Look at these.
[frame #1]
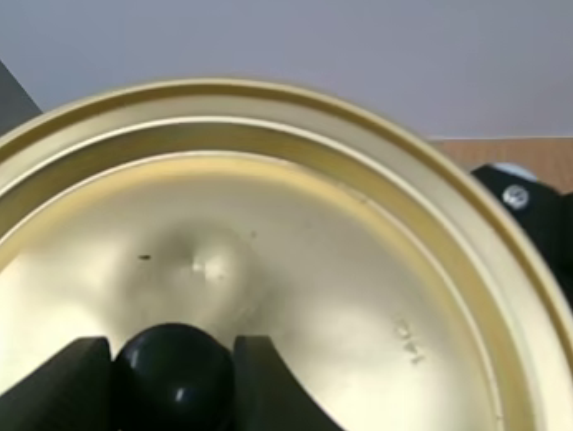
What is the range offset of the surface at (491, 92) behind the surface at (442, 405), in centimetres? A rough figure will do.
Approximately 33 centimetres.
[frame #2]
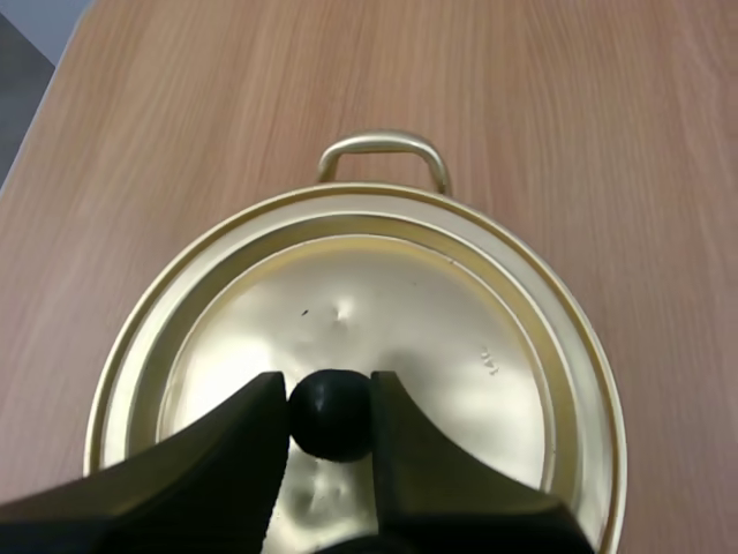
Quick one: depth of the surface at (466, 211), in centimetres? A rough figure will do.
Roughly 16 centimetres from the viewpoint.
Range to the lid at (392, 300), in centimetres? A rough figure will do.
I'd estimate 16 centimetres.
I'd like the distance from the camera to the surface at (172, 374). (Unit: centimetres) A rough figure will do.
Looks like 16 centimetres.
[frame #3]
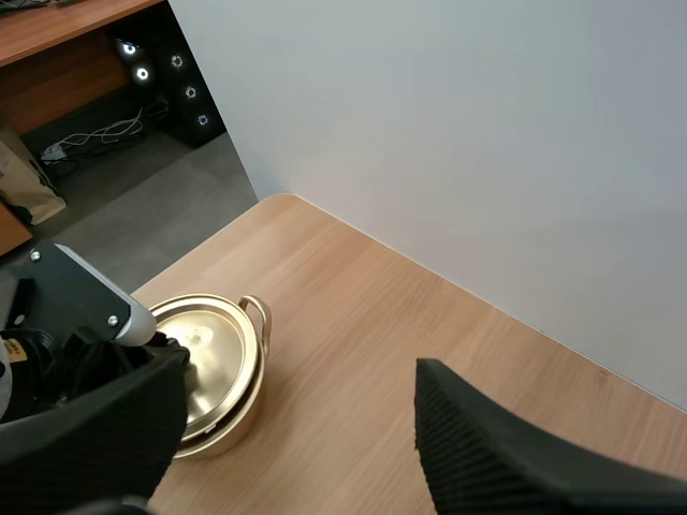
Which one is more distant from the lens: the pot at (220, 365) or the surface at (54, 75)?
That's the surface at (54, 75).
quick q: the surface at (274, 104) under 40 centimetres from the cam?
No.
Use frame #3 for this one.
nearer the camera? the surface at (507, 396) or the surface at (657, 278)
The nearer one is the surface at (657, 278).
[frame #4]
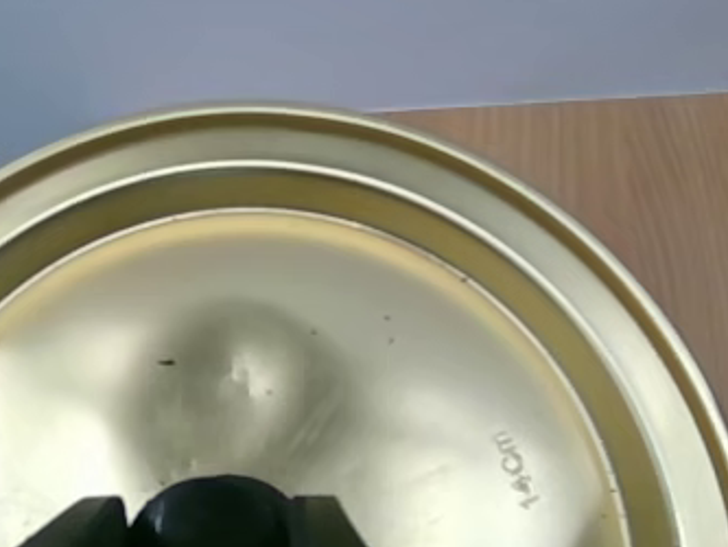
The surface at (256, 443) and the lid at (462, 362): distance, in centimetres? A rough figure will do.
Straight line: 4 centimetres.
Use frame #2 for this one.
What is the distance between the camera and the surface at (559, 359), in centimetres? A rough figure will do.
Around 14 centimetres.
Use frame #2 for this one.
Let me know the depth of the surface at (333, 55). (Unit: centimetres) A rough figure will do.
Approximately 30 centimetres.
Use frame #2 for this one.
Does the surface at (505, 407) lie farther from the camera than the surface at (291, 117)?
No.
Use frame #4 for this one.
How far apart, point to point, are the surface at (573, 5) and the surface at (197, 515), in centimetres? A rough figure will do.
39 centimetres
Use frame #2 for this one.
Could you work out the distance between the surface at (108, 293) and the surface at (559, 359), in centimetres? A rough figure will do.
Straight line: 24 centimetres.
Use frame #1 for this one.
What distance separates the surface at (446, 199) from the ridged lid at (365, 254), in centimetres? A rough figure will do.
Somewhere around 2 centimetres.
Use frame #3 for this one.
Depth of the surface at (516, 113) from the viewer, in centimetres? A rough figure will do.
It's roughly 33 centimetres from the lens.
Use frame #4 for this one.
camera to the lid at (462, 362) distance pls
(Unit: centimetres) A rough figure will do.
Estimated at 15 centimetres.
